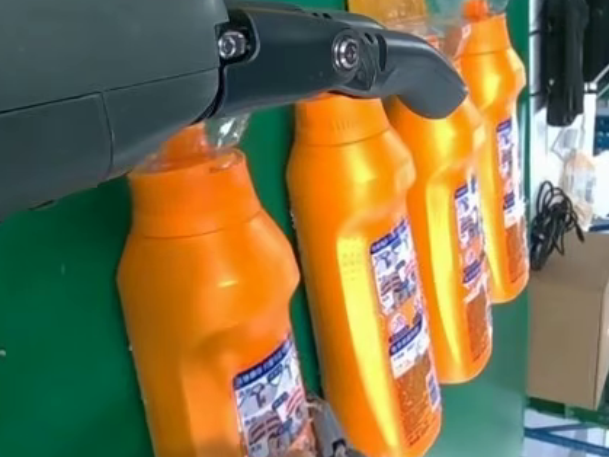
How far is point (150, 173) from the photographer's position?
0.838 ft

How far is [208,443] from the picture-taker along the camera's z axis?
0.28 metres

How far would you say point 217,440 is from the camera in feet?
0.90

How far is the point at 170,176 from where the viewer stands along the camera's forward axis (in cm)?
25.5

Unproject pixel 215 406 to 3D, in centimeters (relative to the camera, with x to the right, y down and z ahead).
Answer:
(-3.9, 7.8, 27.3)

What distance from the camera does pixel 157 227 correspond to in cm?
25.9

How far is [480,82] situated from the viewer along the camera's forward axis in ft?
1.77

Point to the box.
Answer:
[570, 322]

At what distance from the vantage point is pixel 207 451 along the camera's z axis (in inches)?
10.85

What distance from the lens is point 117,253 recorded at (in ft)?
0.92
